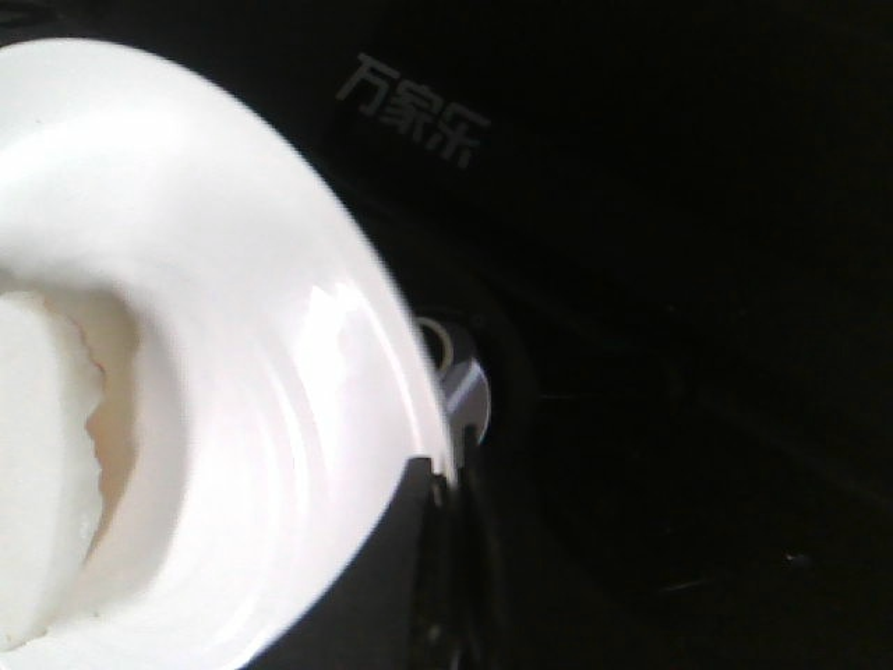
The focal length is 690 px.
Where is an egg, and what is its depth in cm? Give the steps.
Location: (50, 383)
Endpoints: (51, 310), (51, 621)
Size in the image = 621 - 310 = 311 px
True size ~ 6.6 cm
Depth = focal length * true size / size in the image = 690 * 6.6 / 311 = 14.6 cm
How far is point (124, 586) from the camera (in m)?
0.143
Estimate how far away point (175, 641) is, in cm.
13.8
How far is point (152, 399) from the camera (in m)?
0.145
